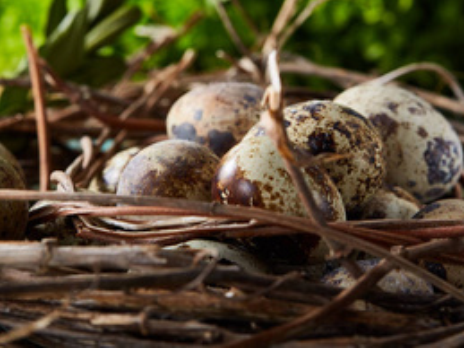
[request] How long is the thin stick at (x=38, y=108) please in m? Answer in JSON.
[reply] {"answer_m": 0.043}
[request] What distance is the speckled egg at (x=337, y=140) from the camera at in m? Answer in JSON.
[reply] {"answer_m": 0.296}
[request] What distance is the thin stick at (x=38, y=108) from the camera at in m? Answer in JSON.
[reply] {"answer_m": 0.350}
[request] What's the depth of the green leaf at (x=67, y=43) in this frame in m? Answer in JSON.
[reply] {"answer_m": 0.412}
